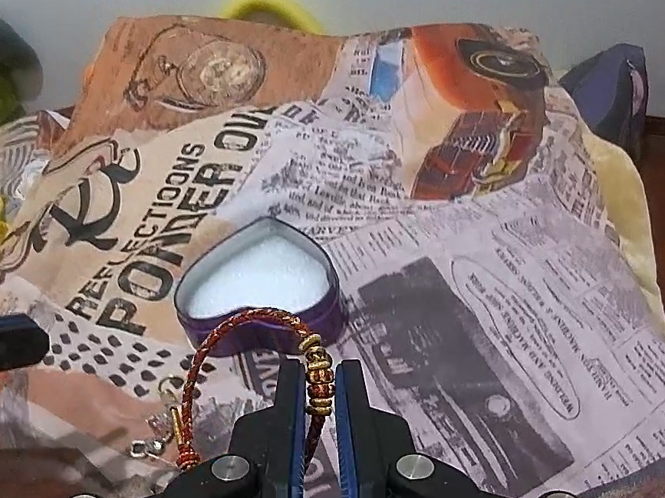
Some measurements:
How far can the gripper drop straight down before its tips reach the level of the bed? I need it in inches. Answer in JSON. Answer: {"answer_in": 3.9}
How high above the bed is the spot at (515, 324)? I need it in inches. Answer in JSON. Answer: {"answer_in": 0.0}
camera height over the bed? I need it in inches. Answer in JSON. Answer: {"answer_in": 8.3}
